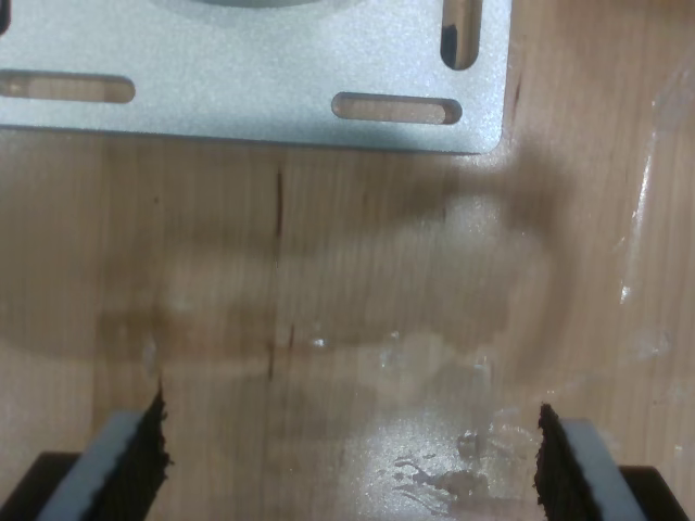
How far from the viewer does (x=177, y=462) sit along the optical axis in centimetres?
17.0

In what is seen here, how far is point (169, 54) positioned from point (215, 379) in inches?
3.12

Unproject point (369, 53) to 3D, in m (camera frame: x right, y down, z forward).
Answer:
(0.003, -0.048, 0.155)

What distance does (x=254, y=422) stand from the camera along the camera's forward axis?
17.1cm

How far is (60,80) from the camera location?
15.3 centimetres

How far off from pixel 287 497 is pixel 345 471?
17mm

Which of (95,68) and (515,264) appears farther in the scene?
(515,264)

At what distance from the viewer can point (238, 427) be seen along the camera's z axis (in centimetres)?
17.1

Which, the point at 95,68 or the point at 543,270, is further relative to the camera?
the point at 543,270

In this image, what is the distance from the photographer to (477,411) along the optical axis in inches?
6.93

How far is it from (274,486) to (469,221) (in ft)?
0.281

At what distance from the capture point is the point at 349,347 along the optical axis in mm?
170

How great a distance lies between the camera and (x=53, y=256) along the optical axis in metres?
0.161

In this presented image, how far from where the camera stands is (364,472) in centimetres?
17.5

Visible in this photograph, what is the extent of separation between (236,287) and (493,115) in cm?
7.6

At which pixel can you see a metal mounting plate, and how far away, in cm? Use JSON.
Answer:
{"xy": [262, 75], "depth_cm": 15.4}

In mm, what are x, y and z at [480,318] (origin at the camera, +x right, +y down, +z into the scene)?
(33, 16, 173)
